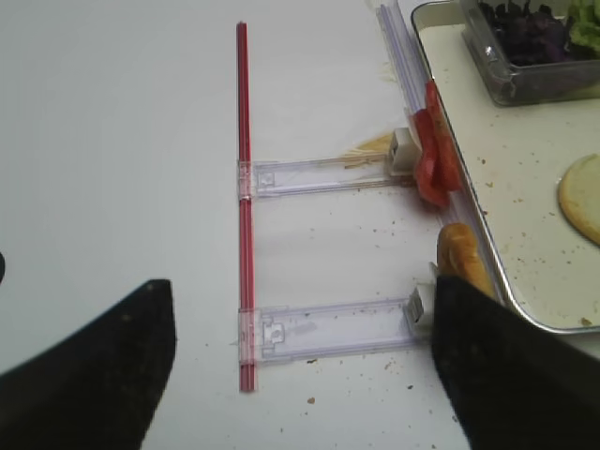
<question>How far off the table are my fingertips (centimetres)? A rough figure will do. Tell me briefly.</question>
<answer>The fingertips are 21 centimetres off the table.</answer>
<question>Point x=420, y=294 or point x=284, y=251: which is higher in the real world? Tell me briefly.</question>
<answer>Of point x=420, y=294 and point x=284, y=251, point x=420, y=294 is higher.</answer>
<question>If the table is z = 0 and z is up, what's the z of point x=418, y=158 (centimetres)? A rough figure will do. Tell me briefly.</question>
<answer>Measured up from the table, point x=418, y=158 is at 4 centimetres.</answer>
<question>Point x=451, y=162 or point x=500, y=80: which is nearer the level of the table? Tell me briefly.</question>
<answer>Of point x=451, y=162 and point x=500, y=80, point x=500, y=80 is lower.</answer>
